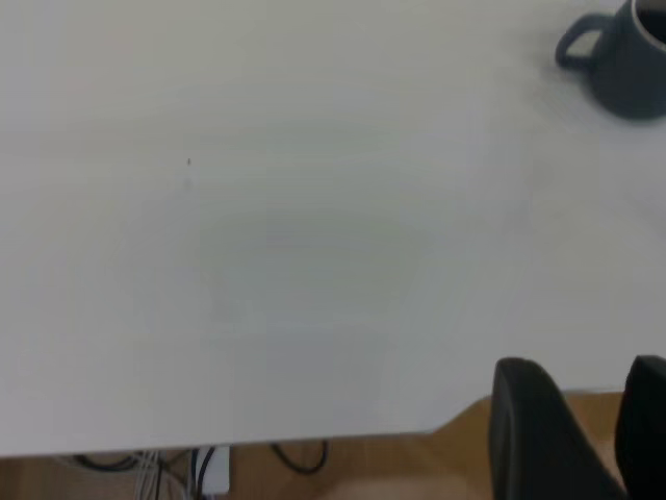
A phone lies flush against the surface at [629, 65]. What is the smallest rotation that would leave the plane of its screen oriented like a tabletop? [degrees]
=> 89°
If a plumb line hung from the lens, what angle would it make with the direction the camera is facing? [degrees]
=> 22°
